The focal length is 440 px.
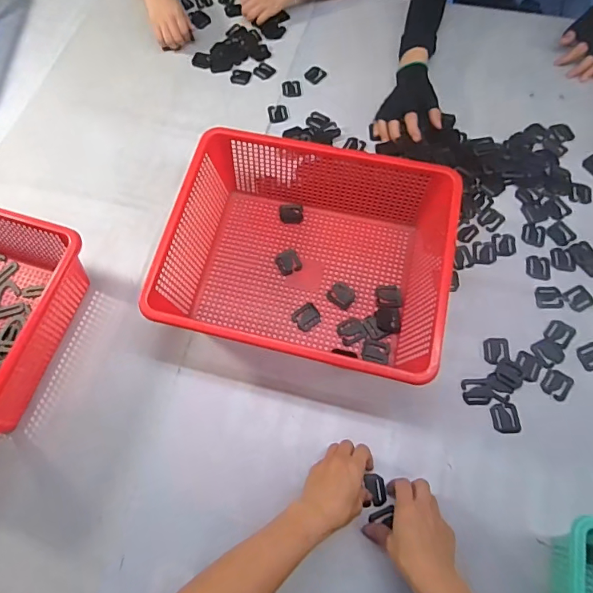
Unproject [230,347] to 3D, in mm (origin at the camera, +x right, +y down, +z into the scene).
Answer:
(-98, 75, 654)

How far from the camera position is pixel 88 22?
2.930ft

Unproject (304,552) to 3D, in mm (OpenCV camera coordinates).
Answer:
(7, 255, 455)

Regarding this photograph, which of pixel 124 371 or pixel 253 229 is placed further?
pixel 253 229

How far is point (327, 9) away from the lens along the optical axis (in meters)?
0.894

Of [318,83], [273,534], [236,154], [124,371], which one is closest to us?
[273,534]

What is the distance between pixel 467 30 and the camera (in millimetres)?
836

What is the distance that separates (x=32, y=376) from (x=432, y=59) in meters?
0.873

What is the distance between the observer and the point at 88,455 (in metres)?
0.607

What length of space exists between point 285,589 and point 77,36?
1.063 m

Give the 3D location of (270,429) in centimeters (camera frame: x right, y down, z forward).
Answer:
(-3.6, 18.1, 61.2)

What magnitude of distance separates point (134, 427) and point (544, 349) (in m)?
0.602

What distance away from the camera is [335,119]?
80.9 cm

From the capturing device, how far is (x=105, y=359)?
654mm

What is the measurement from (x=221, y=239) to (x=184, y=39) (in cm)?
43.8

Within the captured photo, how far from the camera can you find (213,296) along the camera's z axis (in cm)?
69.3

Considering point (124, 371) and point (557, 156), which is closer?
point (124, 371)

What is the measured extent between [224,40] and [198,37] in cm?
5.2

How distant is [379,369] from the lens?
1.724 feet

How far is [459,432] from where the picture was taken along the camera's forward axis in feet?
2.047

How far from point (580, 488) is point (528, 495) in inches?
2.67

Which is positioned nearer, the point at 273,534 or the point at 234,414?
the point at 273,534

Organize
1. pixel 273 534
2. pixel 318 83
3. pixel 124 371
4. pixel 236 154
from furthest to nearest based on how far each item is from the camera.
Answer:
pixel 318 83
pixel 236 154
pixel 124 371
pixel 273 534
